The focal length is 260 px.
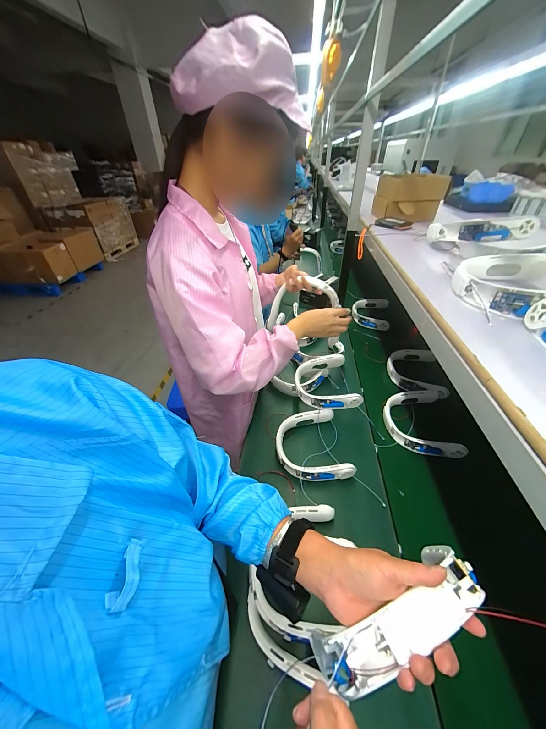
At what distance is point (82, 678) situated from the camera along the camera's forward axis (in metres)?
0.144

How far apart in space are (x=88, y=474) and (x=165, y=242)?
0.421 m

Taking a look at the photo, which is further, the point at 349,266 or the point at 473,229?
the point at 349,266

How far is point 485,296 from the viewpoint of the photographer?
1.481ft

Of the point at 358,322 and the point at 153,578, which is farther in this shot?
the point at 358,322

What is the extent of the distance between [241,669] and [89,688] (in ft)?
1.512

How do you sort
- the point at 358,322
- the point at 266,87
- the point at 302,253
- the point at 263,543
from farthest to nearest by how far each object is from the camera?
the point at 302,253, the point at 358,322, the point at 266,87, the point at 263,543

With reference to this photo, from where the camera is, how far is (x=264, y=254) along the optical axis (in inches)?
62.80

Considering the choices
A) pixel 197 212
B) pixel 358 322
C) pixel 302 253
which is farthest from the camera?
pixel 302 253

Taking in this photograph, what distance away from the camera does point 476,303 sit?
46.9 centimetres

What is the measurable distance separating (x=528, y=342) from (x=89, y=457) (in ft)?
1.908

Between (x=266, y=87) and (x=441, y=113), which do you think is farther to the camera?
(x=441, y=113)

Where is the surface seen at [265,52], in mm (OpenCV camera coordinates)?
(-10, -404, 330)

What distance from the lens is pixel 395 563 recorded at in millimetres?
273

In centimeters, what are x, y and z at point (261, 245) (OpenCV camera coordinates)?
(-6.7, -71.4, 153.2)

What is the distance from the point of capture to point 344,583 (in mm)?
277

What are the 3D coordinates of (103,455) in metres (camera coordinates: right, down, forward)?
(-0.136, 0.074, 0.205)

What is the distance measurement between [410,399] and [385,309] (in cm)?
68.1

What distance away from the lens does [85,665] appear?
14.7cm

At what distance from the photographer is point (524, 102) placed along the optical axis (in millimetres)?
1322

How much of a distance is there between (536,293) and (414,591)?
1.497ft

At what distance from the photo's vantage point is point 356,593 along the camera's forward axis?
0.273m

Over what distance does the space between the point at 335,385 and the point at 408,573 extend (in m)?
0.764
